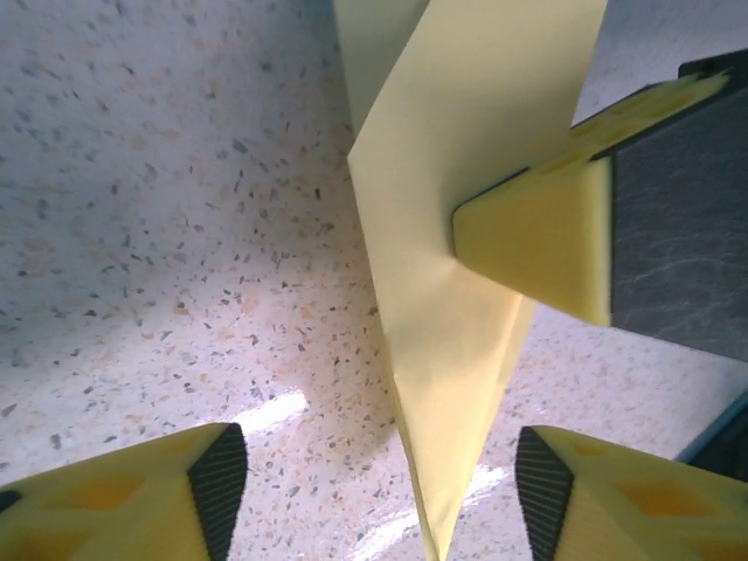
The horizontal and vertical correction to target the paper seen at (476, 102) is 2.2 centimeters right and 6.1 centimeters up.
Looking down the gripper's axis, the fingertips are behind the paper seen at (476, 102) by 4.9 centimeters.
